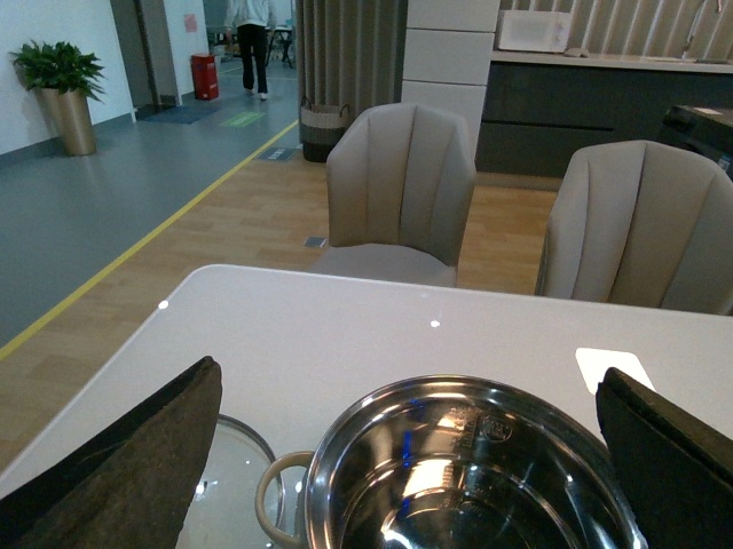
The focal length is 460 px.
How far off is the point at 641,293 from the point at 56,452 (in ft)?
4.154

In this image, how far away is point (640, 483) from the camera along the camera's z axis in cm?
8.5

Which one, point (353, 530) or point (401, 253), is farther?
point (401, 253)

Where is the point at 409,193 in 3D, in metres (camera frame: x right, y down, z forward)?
(0.145, -0.288, 1.511)

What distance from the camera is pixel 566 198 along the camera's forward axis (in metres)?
1.091

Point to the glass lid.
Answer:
[229, 486]

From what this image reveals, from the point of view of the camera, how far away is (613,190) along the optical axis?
1.105 m

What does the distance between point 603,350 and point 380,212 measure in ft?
3.258

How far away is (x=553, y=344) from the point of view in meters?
0.687

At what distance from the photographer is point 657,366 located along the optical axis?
65.3cm

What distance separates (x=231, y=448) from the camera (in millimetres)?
502

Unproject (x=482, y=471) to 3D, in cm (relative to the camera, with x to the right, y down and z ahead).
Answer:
(10.5, 17.1, 40.7)

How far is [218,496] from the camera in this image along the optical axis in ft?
1.485

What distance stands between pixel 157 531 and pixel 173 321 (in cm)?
68.0

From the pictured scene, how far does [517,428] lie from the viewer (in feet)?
1.267

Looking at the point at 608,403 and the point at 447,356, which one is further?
the point at 447,356

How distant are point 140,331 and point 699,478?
72.5 cm

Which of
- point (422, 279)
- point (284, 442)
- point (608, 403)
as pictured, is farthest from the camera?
point (422, 279)
